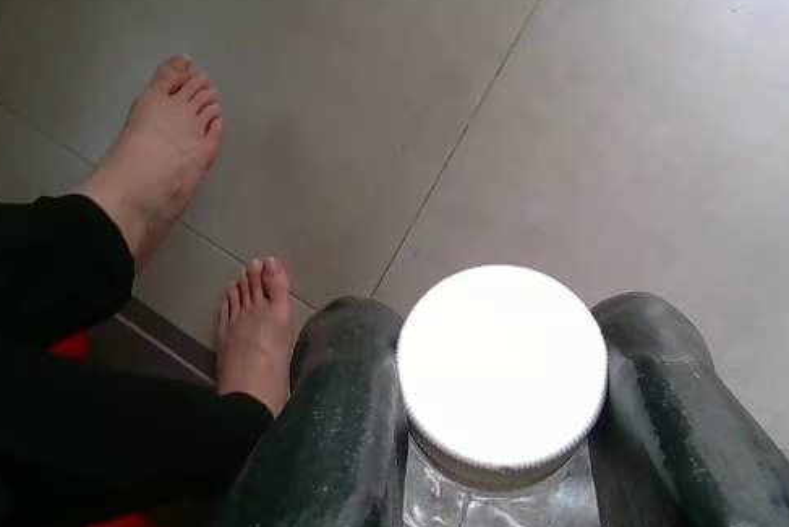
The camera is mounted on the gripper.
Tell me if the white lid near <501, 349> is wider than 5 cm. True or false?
false
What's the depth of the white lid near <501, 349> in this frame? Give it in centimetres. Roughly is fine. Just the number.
8
